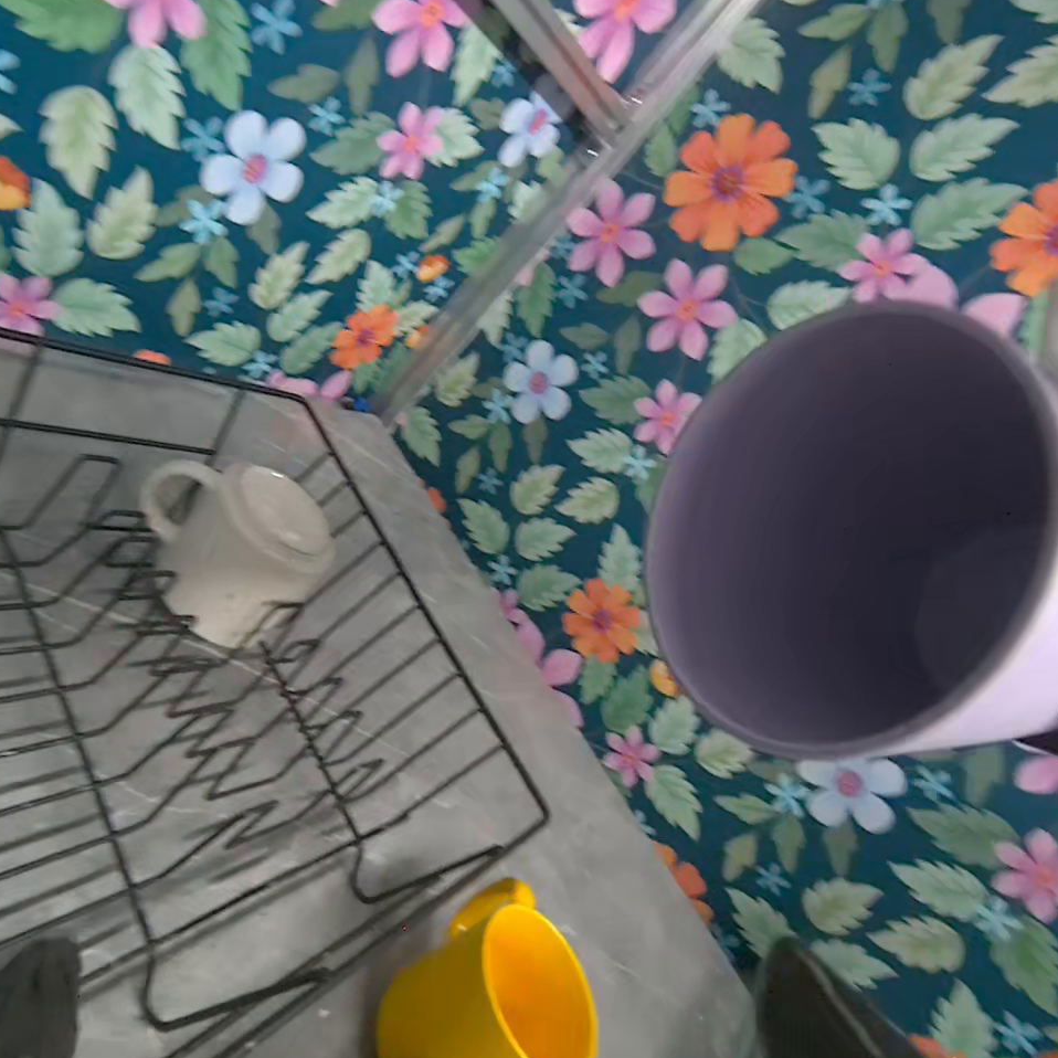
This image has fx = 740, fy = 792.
How wide does the hand have to open to take the white mug at (246,554)?
a) 15.7 centimeters
b) 9.2 centimeters
c) 26.5 centimeters
d) 5.5 centimeters
b
Of the white mug at (246,554) and the glossy yellow ceramic mug at (489,1009), which one is farther from the camera?
a) the white mug
b) the glossy yellow ceramic mug
a
